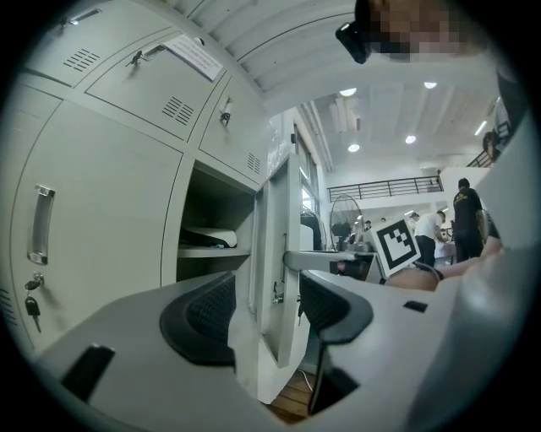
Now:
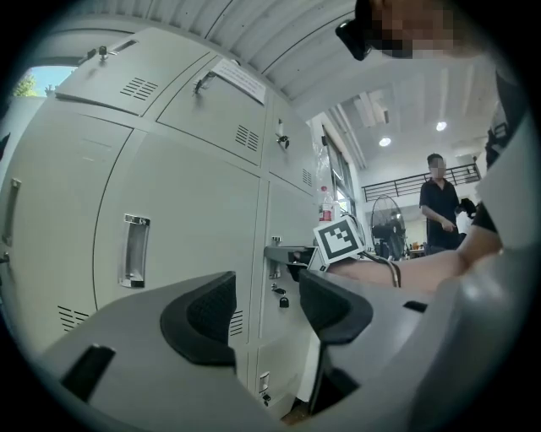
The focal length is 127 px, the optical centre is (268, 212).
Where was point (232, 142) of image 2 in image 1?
[159, 113]
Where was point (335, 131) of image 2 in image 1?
[306, 132]
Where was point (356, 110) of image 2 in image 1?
[330, 115]
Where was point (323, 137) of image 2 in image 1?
[292, 135]
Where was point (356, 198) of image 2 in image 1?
[320, 198]
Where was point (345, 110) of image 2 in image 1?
[319, 114]
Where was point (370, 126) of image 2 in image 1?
[342, 131]
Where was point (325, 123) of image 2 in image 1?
[297, 123]
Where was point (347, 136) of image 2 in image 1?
[318, 138]
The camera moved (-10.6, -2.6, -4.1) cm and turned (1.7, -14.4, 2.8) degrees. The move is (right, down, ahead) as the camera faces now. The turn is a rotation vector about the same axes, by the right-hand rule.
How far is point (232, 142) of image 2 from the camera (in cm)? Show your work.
In image 1: (159, 113)
Lens distortion: too large to triangulate
Depth ≈ 28.2 cm
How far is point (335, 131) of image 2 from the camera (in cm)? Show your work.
In image 1: (306, 132)
Lens distortion: too large to triangulate
Depth ≈ 363.4 cm
